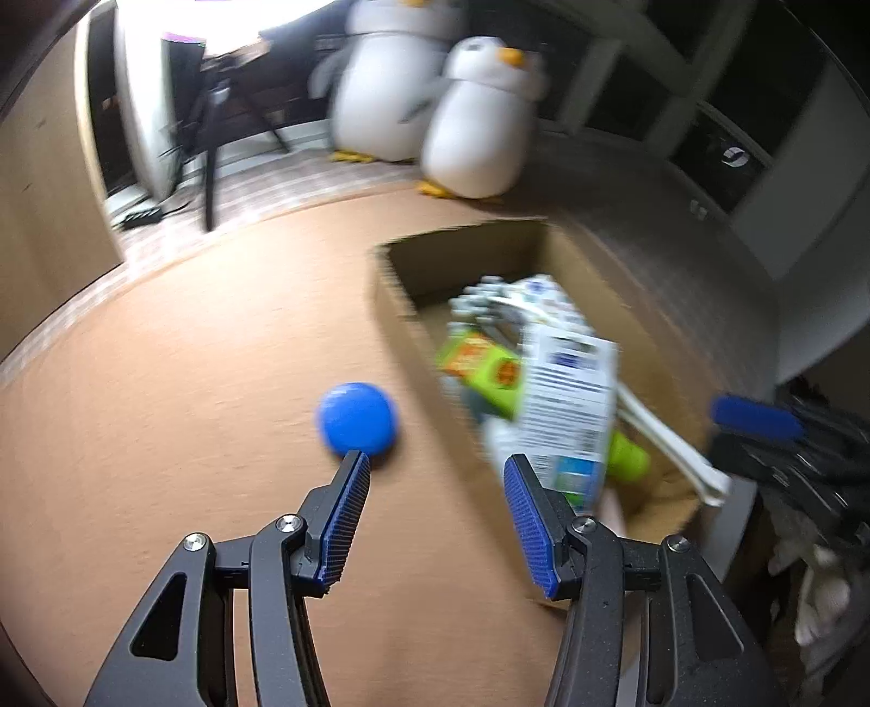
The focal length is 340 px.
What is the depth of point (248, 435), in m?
0.192
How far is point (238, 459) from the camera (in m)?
0.183
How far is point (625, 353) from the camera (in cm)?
24.3
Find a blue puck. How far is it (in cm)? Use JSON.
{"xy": [354, 416], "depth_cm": 20.2}
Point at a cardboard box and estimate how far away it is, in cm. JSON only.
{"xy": [421, 271], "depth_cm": 24.7}
